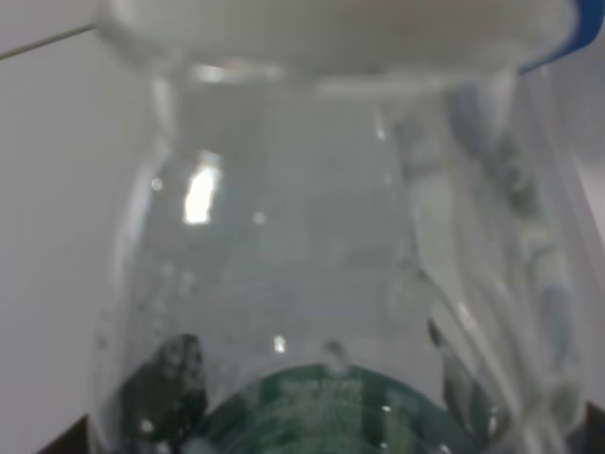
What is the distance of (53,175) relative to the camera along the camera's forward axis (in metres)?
0.305

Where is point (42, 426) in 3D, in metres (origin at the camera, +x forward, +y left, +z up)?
(0.275, 0.123, -0.096)

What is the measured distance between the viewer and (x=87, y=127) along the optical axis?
1.024ft

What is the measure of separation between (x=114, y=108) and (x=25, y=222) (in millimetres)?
76

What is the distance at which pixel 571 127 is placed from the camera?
30.1 centimetres

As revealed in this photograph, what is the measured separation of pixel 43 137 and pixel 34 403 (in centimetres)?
13.6

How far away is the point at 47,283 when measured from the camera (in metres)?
0.292

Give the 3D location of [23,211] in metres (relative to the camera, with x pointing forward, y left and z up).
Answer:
(0.300, 0.144, 0.006)

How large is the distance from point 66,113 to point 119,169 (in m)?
0.043

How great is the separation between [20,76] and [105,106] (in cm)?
4.9

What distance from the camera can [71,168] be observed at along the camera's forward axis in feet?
1.007

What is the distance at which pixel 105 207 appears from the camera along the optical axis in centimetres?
30.4

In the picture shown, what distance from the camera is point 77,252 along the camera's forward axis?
0.297 m

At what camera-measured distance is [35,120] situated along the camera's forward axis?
311 millimetres

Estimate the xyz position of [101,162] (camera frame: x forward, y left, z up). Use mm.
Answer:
(309, 107, 33)

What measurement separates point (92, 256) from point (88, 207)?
0.026 metres

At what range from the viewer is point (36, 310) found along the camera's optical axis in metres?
0.288

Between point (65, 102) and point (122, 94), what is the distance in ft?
0.098
